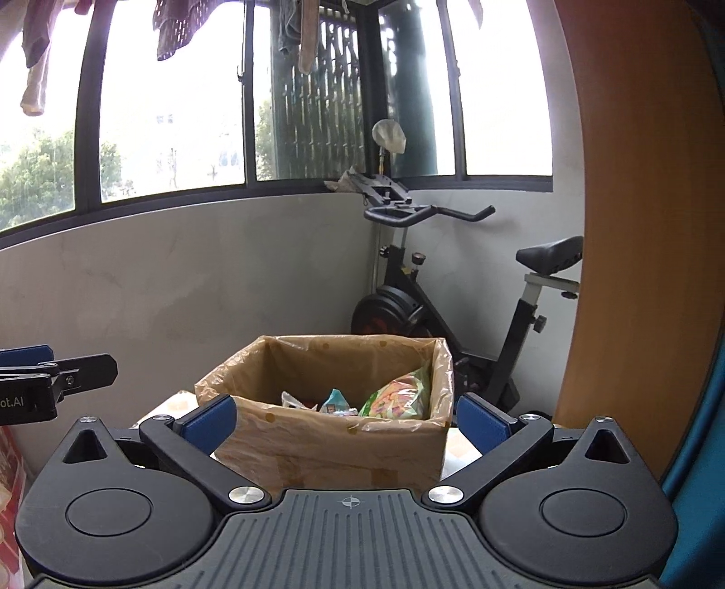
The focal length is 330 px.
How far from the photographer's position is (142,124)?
1067 millimetres

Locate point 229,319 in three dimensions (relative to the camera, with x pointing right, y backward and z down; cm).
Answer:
(-49.1, -135.5, 1.5)

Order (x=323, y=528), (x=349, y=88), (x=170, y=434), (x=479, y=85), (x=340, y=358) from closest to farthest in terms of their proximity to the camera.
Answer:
(x=323, y=528) → (x=170, y=434) → (x=340, y=358) → (x=479, y=85) → (x=349, y=88)

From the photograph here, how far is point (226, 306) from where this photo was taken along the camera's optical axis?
1.336 metres

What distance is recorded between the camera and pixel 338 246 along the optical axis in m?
1.609

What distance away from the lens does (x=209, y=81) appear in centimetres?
117.2

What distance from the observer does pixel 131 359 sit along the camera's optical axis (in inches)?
44.36

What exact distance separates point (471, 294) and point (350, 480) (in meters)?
1.199

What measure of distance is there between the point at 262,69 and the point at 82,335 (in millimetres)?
1475

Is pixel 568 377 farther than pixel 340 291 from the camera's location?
No

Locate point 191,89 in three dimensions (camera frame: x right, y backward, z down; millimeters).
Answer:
(-692, -1140, -1000)

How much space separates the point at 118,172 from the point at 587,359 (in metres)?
1.642

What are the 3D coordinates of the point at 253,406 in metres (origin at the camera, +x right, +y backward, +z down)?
(-0.102, -0.348, 0.097)

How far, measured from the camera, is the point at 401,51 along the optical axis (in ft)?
4.881

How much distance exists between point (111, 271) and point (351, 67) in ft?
5.640

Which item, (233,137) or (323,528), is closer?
(323,528)

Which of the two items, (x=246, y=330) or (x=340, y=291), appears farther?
(x=340, y=291)

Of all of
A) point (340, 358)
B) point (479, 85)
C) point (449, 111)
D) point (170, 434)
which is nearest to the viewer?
point (170, 434)

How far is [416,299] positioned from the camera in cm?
132.8

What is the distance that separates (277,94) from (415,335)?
4.512 ft

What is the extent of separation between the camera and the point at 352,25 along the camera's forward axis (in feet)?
5.054

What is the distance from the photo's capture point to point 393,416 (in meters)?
0.381

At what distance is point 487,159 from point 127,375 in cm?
176.4
